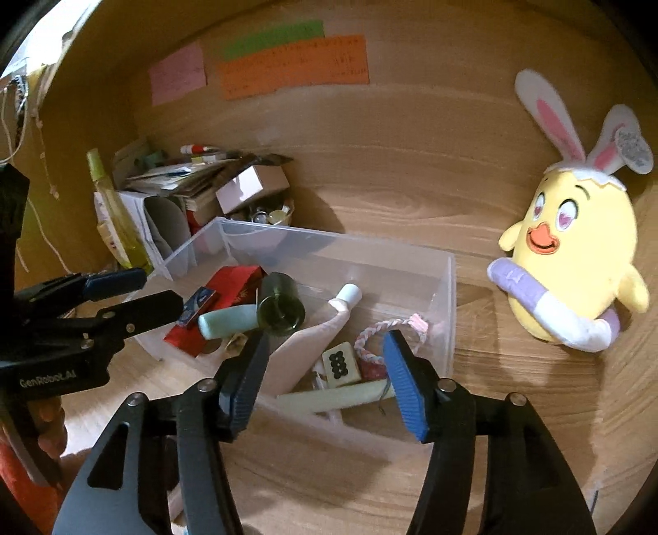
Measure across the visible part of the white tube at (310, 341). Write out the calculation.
Physical span ≈ 2.7 cm
Edges: (299, 330), (322, 353)
Span in pixels = √((322 - 299)² + (353 - 330)²) = 33 px
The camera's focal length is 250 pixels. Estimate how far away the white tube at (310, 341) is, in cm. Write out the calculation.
Depth = focal length · physical span / span in pixels = 250 · 2.7 / 33 = 20.5 cm
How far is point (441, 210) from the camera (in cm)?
29.3
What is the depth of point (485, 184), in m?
0.247
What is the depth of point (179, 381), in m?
0.201
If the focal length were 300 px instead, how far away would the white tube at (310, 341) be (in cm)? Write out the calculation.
Depth = focal length · physical span / span in pixels = 300 · 2.7 / 33 = 24.5 cm
